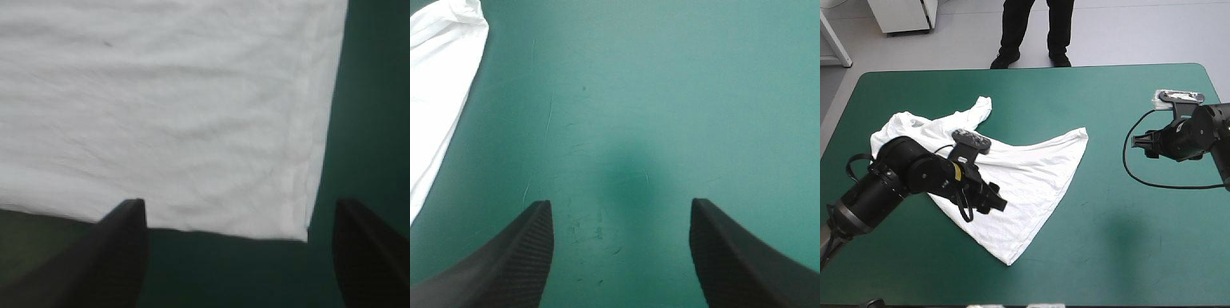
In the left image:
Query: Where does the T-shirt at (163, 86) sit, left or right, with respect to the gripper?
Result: Left, I think.
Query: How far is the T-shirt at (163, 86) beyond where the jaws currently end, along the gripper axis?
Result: About 17.7 cm.
